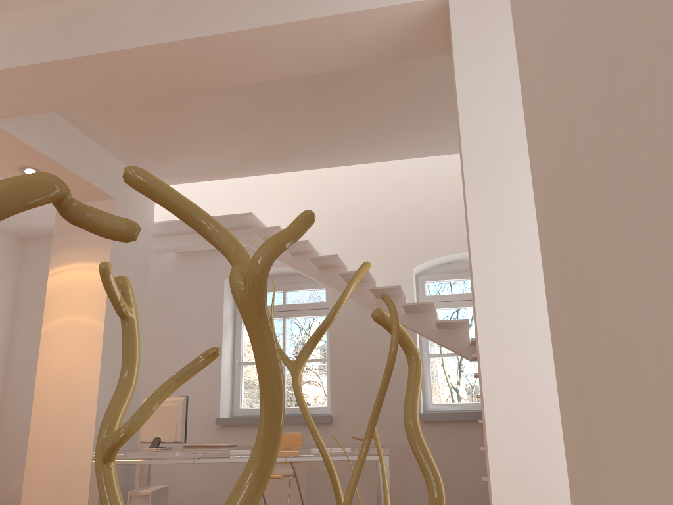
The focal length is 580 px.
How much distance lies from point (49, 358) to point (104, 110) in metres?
2.24

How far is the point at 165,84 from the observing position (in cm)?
365

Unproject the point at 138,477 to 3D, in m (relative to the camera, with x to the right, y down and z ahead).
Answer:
(-2.28, 2.58, 6.69)

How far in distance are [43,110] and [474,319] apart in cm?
314

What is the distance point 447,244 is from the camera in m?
6.65

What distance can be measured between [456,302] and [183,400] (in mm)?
3367

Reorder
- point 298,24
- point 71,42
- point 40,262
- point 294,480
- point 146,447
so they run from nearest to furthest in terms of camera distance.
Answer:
point 298,24, point 71,42, point 146,447, point 294,480, point 40,262

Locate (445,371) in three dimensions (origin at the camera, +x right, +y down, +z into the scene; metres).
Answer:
(1.55, 1.69, 8.31)

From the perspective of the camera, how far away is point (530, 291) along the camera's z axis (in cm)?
247

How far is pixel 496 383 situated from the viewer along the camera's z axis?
2.40m

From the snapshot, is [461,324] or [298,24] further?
[461,324]

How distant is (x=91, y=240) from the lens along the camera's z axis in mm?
5416

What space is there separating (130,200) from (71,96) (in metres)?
2.05

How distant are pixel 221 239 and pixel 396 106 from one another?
4550mm

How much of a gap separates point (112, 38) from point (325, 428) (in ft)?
14.9

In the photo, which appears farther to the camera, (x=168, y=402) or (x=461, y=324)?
(x=461, y=324)

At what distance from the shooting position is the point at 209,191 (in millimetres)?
7503

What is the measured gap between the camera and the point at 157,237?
6.71m

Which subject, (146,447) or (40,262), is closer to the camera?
(146,447)

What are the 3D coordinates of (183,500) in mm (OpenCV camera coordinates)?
(-1714, 2772, 6511)

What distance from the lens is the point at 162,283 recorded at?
7295mm

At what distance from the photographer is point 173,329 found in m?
7.09

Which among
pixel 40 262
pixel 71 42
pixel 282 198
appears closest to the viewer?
pixel 71 42
